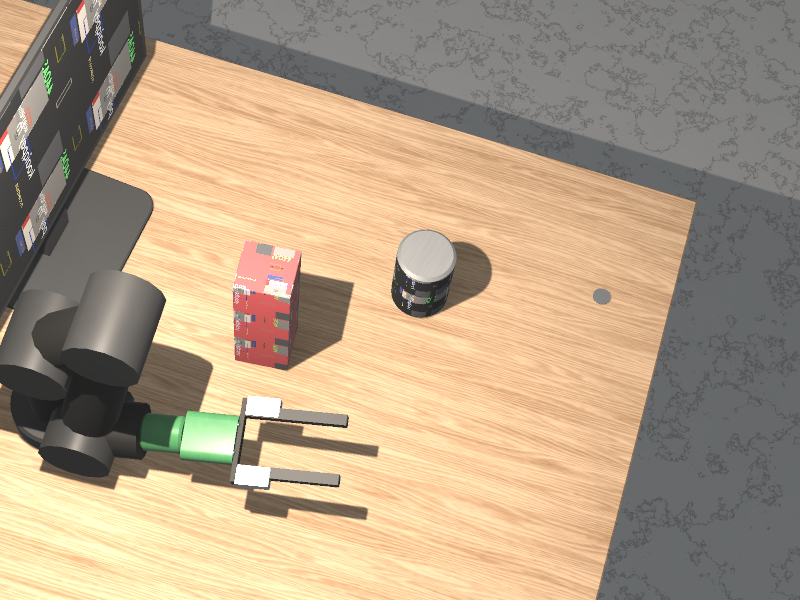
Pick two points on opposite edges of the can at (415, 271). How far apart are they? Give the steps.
Actual span: about 7.2 cm
Edge pixels: (394, 268), (451, 278)
Span in the image = sqrt((451 - 394)^2 + (278 - 268)^2) = 58 px
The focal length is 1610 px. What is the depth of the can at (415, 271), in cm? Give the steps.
Depth = focal length * actual span / span in the image = 1610 * 7.2 / 58 = 199.9 cm
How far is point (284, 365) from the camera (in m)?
2.02
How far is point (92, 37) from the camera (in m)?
1.89
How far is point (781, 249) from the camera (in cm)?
321.7
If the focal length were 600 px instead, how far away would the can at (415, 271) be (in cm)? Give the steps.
Depth = focal length * actual span / span in the image = 600 * 7.2 / 58 = 74.5 cm
